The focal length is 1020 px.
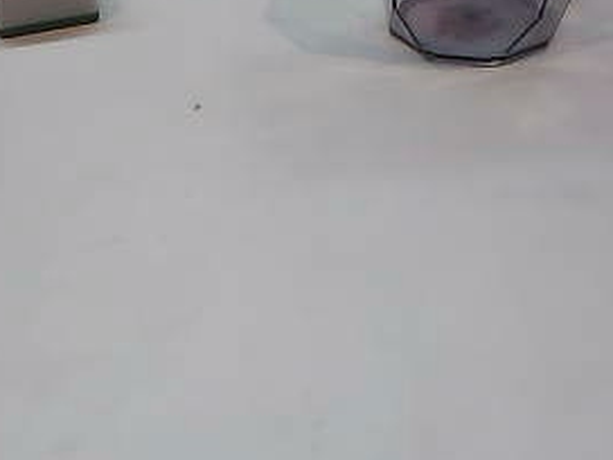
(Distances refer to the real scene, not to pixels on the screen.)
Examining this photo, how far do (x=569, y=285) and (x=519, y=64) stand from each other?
118mm

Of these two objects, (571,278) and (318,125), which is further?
(318,125)

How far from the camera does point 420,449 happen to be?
0.25m

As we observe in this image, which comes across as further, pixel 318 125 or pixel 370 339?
pixel 318 125

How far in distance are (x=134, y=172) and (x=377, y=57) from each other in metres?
0.11

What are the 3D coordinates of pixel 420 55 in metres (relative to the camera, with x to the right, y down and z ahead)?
(0.043, -0.067, 0.394)

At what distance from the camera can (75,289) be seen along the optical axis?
0.30 m

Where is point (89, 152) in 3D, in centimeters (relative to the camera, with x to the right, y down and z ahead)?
(-7.6, -2.7, 35.0)

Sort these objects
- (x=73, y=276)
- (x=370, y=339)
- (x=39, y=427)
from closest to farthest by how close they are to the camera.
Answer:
(x=39, y=427)
(x=370, y=339)
(x=73, y=276)

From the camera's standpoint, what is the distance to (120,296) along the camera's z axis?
0.966 ft

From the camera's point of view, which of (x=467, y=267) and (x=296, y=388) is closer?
(x=296, y=388)

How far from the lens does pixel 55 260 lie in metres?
0.31

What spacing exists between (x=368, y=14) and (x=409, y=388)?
20.1 centimetres

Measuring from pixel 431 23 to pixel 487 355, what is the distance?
0.501ft

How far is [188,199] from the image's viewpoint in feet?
1.08

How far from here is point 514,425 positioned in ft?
0.85

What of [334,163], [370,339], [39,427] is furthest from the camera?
[334,163]

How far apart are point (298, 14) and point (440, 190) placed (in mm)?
129

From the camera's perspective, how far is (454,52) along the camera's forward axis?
38.8cm

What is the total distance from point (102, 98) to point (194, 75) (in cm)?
3.7

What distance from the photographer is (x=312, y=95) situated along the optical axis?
1.232ft

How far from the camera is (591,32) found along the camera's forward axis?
1.320 feet

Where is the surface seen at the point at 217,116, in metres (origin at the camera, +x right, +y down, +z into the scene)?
(-0.032, -0.041, 0.366)
